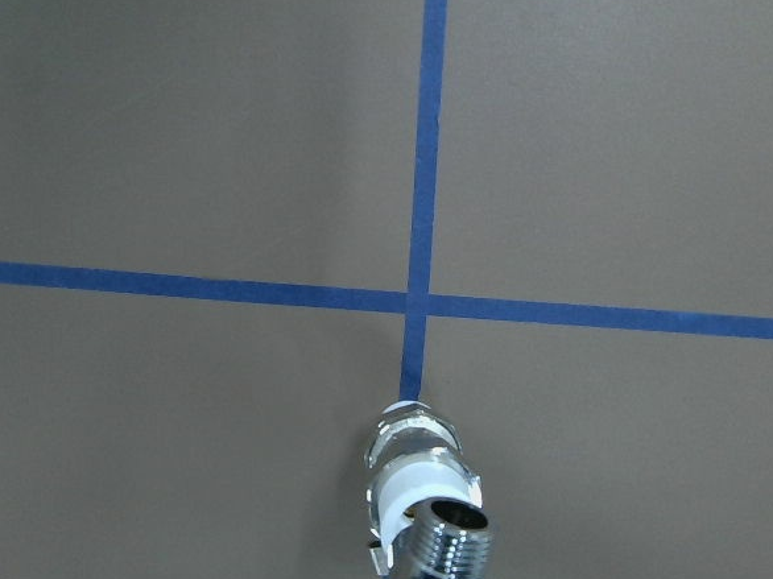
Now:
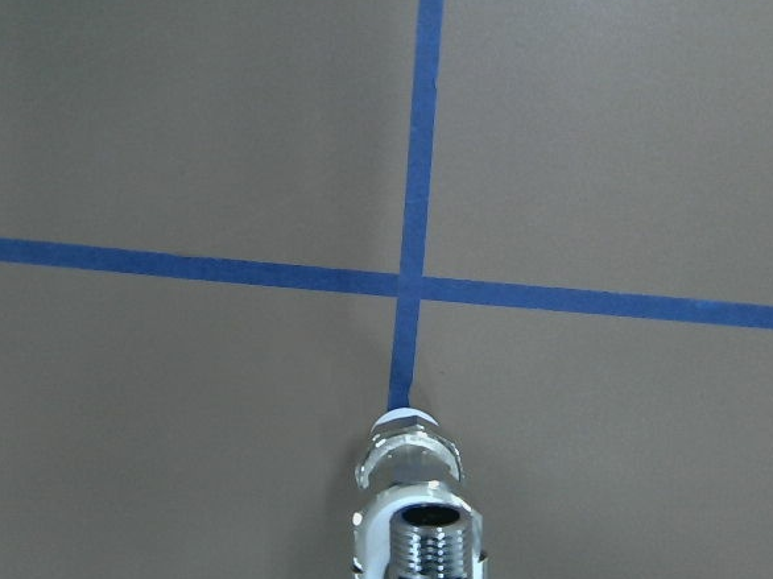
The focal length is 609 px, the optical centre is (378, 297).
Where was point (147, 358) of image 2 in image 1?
[177, 372]
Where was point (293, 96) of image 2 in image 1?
[309, 133]
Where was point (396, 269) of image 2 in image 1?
[404, 288]
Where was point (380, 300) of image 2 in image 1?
[390, 316]
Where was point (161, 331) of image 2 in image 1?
[190, 347]
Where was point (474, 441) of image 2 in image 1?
[477, 443]
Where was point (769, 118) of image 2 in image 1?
[742, 146]
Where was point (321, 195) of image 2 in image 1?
[335, 222]
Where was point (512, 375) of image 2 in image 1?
[511, 383]
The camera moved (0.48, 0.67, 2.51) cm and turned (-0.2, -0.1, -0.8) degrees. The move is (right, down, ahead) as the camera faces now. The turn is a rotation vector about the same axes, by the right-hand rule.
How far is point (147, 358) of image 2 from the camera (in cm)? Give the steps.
Match in image 1: (177, 372)
Lens distortion: small
Without the rotation = (177, 372) rotated by (0.2, 0.1, 0.8) degrees = (177, 367)
Shift in x = 177 - 147 = 30 px
Pixels from centre = 177 - 378 = -201 px
Depth = (focal length · move right - pixels from centre · move ahead) / shift = (609 · 0.48 - (-201) · 2.51) / 30 = (292.32 - (-504.51)) / 30 = 796.83 / 30 = 26.6 cm
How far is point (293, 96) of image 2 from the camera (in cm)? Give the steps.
Match in image 1: (309, 133)
Lens distortion: small
Without the rotation = (309, 133) rotated by (0.2, 0.1, 0.8) degrees = (312, 130)
Shift in y = 130 - 96 = 34 px
Pixels from centre = 130 - 297 = -167 px
Depth = (focal length · move down - pixels from centre · move ahead) / shift = (609 · 0.67 - (-167) · 2.51) / 34 = (408.03 - (-419.17)) / 34 = 827.2 / 34 = 24.3 cm
